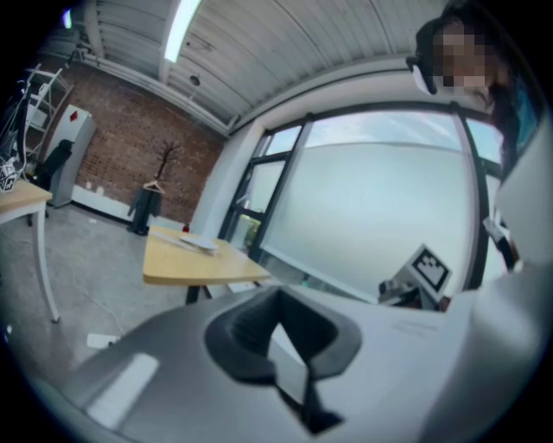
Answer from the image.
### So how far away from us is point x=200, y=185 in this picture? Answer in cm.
260.0 centimeters

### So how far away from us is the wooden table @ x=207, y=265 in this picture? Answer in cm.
55.0 centimeters

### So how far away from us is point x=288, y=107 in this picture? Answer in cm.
150.6 centimeters

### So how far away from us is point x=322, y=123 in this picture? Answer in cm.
140.5 centimeters

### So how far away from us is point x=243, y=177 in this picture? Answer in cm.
205.1 centimeters

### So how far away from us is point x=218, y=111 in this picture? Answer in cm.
224.4 centimeters

